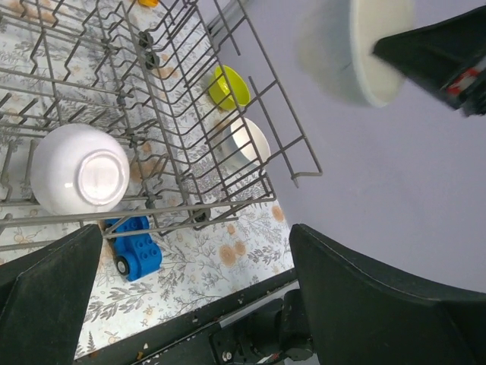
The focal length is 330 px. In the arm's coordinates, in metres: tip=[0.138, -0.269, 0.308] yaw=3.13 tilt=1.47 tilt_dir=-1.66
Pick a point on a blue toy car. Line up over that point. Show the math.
Blue toy car: at (139, 255)
Going straight down, the gripper lands at: (12, 319)
Error right in the picture ≈ 0.120 m
Error up in the picture ≈ 0.090 m
Picture right, in the arm's axes = (cos(yaw), sin(yaw)) = (cos(3.13), sin(3.13)) = (-1.000, 0.012)
Picture up, in the arm's axes = (-sin(yaw), cos(yaw)) = (-0.012, -1.000)
Move = error right × picture right + error up × picture up = 0.120 × (-1.000, 0.012) + 0.090 × (-0.012, -1.000) = (-0.121, -0.089) m
New position = tip + move = (0.138, -0.269) + (-0.121, -0.089) = (0.017, -0.358) m
Length of the move = √((-0.121)² + (-0.089)²) = 0.150 m
Already lined up (within 0.02 m)? 0.150 ≥ 0.02, so no
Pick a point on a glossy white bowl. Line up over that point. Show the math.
Glossy white bowl: at (80, 163)
Going straight down, the gripper lands at: (12, 319)
Error right in the picture ≈ -0.007 m (measured in the arm's xy plane; from this camera angle, the point appears right of the landing spot)
Error up in the picture ≈ 0.132 m
Picture right, in the arm's axes = (cos(yaw), sin(yaw)) = (cos(3.13), sin(3.13)) = (-1.000, 0.012)
Picture up, in the arm's axes = (-sin(yaw), cos(yaw)) = (-0.012, -1.000)
Move = error right × picture right + error up × picture up = -0.007 × (-1.000, 0.012) + 0.132 × (-0.012, -1.000) = (0.005, -0.132) m
New position = tip + move = (0.138, -0.269) + (0.005, -0.132) = (0.143, -0.401) m
Length of the move = √(0.005² + (-0.132)²) = 0.132 m
Already lined up (within 0.02 m)? 0.132 ≥ 0.02, so no
